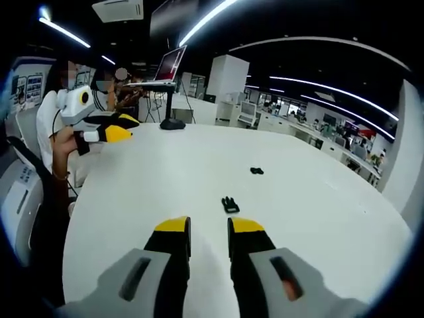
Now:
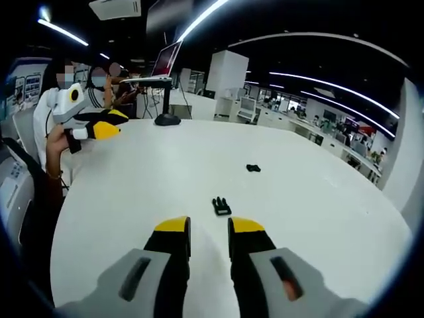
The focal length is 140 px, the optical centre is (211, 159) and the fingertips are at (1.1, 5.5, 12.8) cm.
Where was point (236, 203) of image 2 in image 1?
[243, 203]
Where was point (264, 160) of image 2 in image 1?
[265, 163]
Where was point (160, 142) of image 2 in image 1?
[165, 146]
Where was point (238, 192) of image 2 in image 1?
[242, 193]
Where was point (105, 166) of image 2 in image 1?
[114, 169]
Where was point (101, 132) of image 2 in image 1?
[112, 135]
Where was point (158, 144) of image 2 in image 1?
[163, 147]
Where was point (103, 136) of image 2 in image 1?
[114, 139]
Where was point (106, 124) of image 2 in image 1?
[118, 128]
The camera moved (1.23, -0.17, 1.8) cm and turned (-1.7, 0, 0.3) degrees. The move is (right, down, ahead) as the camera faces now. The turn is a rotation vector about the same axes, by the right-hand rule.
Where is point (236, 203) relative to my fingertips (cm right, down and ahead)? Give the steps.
Same point in image 1: (243, 203)
Lens distortion: small
Without the rotation = (243, 203) rotated by (1.7, 0, -0.3) degrees = (243, 198)
Shift in x = 243 - 236 = 7 px, too small to triangulate
Estimated depth ~ 19.7 cm
Right of the camera ~ 3.7 cm
Down from the camera ~ 6.5 cm
Offset = (right, down, depth) - fingertips = (3.7, 6.5, 19.7) - (1.1, 5.5, 12.8) = (2.6, 1.0, 6.9) cm
Would the fingertips close on that exact spot? no
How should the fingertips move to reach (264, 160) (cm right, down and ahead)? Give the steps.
Same point in image 1: (265, 163)
Lens distortion: small
Without the rotation = (265, 163) rotated by (1.7, 0, -0.3) degrees = (265, 159)
Shift in x = 265 - 264 = 1 px, too small to triangulate
Estimated depth ~ 34.9 cm
Right of the camera ~ 13.7 cm
Down from the camera ~ 0.3 cm
Offset = (right, down, depth) - fingertips = (13.7, 0.3, 34.9) - (1.1, 5.5, 12.8) = (12.6, -5.2, 22.1) cm
Would the fingertips close on that exact spot? no
